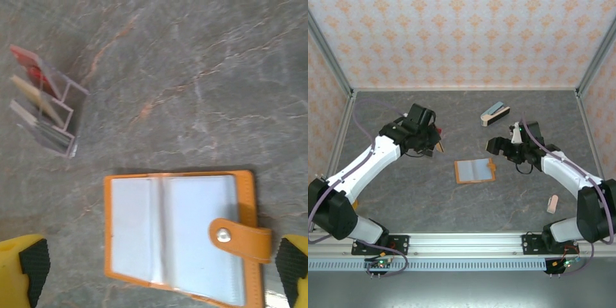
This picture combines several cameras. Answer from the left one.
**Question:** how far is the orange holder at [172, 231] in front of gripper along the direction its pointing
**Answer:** 94 millimeters

